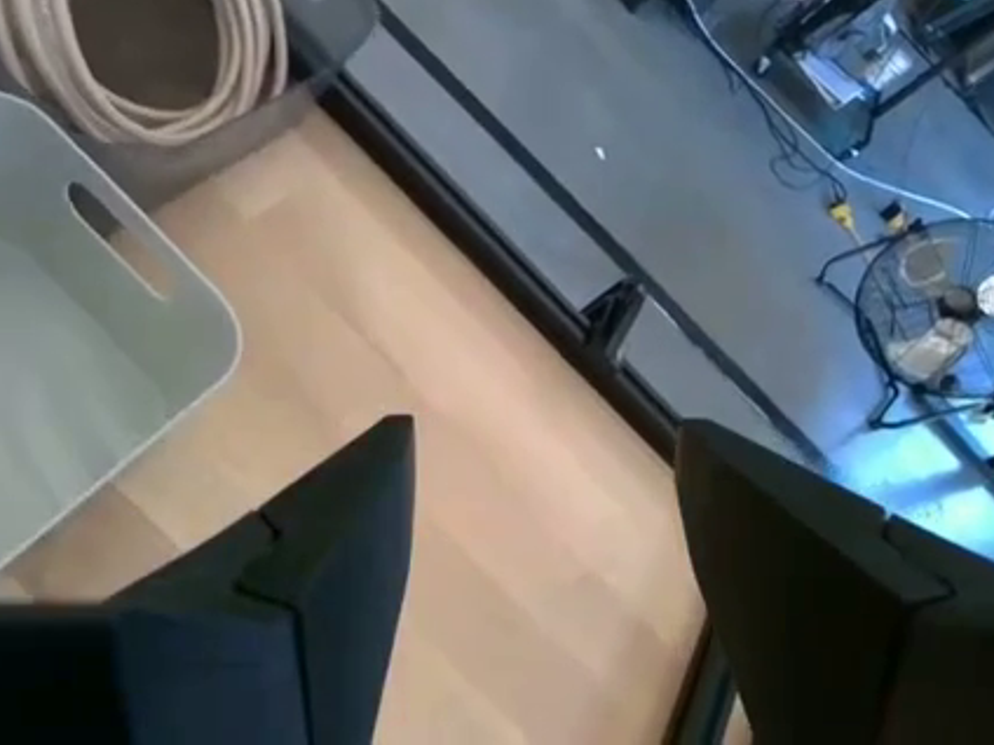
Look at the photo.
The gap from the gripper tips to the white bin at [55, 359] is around 27.9 centimetres.
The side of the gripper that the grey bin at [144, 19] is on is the left.
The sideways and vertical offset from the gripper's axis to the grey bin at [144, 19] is 19.9 centimetres left and 6.5 centimetres up.
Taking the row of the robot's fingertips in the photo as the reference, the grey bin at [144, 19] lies above it.
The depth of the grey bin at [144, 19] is 41.9 centimetres.
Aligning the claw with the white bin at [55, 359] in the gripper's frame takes 18.9 centimetres left and 7.0 centimetres down.
